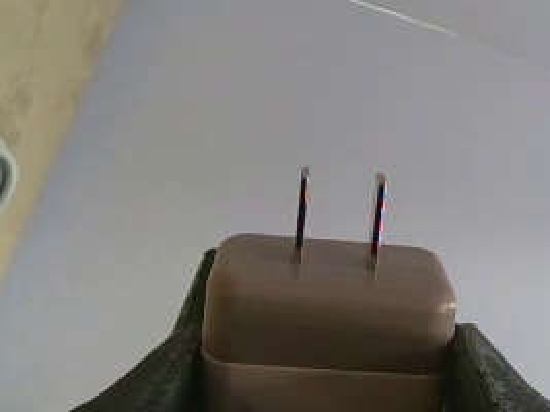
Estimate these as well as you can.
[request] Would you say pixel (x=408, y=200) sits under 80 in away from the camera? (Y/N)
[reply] Y
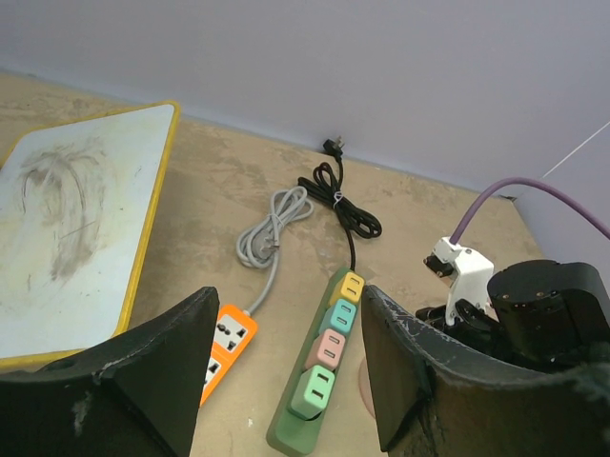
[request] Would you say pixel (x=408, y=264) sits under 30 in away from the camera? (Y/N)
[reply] Y
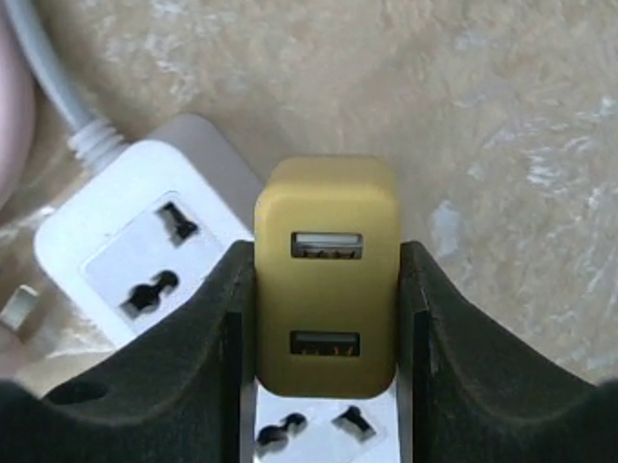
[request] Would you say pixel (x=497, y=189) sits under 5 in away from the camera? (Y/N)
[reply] N
